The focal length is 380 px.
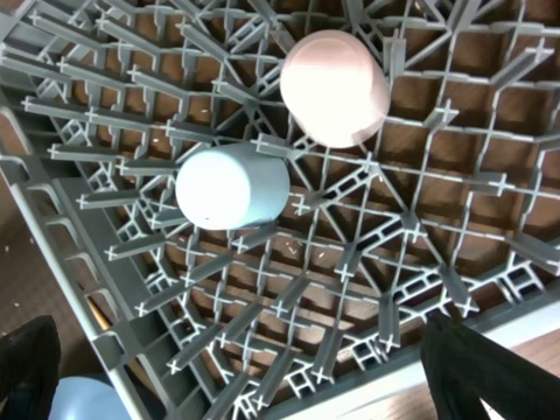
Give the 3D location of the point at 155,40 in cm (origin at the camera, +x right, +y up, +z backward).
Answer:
(-12.2, 16.7, -36.0)

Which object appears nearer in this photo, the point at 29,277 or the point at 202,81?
the point at 202,81

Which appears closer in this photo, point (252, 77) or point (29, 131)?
point (252, 77)

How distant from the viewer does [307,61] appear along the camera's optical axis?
0.758 feet

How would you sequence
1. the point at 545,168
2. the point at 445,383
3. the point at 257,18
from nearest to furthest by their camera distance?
the point at 445,383
the point at 545,168
the point at 257,18

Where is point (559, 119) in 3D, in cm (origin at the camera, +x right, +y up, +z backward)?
(19.7, 6.4, -28.6)

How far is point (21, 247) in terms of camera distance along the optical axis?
447 mm

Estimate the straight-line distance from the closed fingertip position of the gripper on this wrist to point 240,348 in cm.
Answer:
30.6

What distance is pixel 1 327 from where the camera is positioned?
469 mm

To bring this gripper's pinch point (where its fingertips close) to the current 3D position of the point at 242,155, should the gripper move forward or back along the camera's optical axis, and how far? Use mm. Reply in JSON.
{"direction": "forward", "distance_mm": 170}

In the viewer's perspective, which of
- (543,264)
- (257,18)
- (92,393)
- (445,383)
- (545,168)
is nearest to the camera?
(445,383)

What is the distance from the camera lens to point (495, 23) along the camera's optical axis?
0.935 feet

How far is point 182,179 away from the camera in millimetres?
262

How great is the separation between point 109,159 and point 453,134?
0.32 meters

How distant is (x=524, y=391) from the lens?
0.227ft

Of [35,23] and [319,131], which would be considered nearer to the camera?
[319,131]

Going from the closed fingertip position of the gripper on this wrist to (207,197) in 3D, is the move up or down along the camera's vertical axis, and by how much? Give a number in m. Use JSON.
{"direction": "up", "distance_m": 0.043}

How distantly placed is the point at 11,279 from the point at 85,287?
0.583 feet

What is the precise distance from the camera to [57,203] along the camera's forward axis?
0.35 metres

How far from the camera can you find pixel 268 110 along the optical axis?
34.3cm

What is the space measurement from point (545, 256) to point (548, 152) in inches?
3.74

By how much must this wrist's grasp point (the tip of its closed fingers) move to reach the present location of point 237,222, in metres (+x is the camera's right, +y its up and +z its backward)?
(-0.021, 0.026, -0.168)

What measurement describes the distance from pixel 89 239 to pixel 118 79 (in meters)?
0.16

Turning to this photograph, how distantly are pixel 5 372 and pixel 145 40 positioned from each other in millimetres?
337

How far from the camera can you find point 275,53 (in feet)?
1.10

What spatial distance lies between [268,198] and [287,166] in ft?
0.21

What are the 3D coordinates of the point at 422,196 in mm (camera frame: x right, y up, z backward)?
(115, 11, -320)
